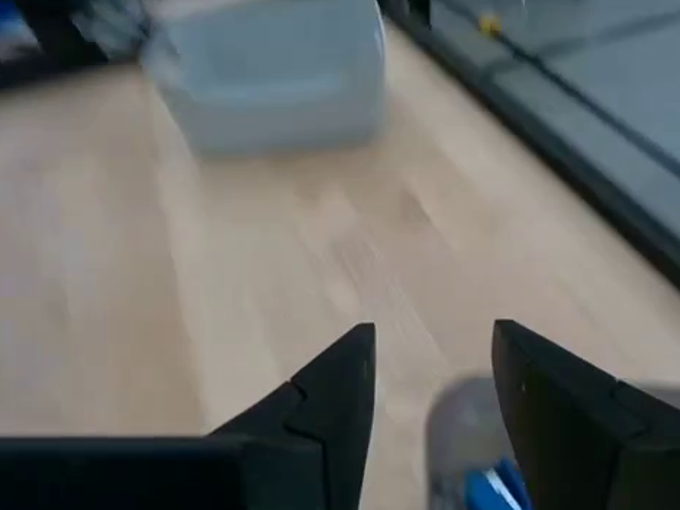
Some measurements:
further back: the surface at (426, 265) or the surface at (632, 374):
the surface at (426, 265)
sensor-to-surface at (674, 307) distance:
273 mm
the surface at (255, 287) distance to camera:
333 mm
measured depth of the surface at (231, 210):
388 mm
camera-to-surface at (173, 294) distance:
339 mm
